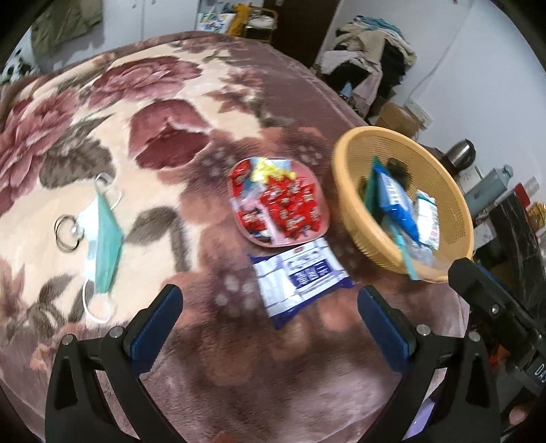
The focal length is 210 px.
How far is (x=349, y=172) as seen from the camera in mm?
311

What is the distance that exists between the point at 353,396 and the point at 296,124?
48.9cm

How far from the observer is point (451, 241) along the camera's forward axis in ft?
0.88

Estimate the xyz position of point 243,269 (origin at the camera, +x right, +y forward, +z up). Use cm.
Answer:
(-3.5, 25.0, -5.0)

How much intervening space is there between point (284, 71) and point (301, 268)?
0.68m

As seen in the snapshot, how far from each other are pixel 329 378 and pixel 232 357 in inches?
4.47

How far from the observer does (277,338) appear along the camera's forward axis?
0.22 m

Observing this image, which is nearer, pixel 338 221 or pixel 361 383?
pixel 361 383

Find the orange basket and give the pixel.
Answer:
[457,204]

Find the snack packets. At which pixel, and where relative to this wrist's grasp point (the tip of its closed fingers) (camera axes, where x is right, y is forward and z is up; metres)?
[290, 208], offset (0.024, 0.150, 0.061)

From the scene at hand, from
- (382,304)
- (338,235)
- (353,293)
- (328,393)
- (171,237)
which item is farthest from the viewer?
(338,235)

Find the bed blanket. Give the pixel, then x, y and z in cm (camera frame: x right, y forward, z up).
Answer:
[143, 112], at (-28.9, 35.4, 25.7)

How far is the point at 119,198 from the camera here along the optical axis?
0.24 m

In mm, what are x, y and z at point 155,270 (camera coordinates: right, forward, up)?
(-141, 222, -51)

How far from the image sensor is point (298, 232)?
0.29 m

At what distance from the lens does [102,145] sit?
297mm

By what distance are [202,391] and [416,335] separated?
0.21 m

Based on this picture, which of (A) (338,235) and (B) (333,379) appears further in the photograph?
(A) (338,235)

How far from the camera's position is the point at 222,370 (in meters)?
0.18

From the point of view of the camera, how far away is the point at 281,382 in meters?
0.19
